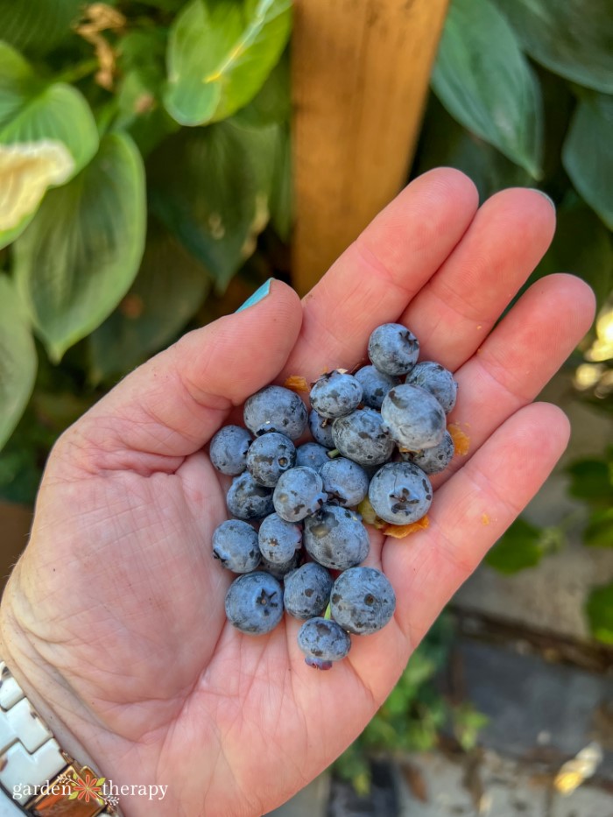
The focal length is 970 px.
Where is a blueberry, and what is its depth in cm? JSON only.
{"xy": [362, 601], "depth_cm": 20.4}
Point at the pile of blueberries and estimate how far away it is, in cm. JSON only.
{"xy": [328, 491], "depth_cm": 21.5}
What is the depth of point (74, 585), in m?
0.208
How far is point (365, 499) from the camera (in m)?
0.222
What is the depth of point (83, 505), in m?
0.213
